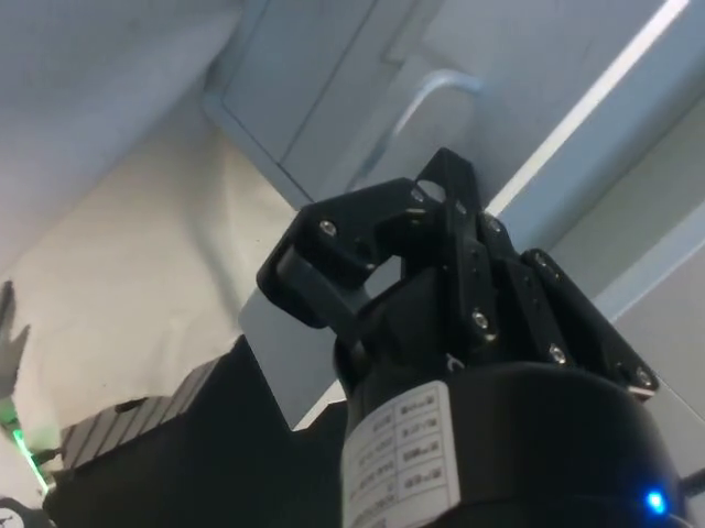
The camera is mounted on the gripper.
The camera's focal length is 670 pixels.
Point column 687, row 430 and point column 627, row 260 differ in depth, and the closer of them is point column 627, row 260.
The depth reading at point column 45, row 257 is 0.570m.
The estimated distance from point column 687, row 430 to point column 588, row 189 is 1.108m.
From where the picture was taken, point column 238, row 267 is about 0.843m away.
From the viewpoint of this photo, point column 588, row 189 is 0.379m away.
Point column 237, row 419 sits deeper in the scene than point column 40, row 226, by 0.694m.
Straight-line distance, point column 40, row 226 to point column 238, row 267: 0.343m.
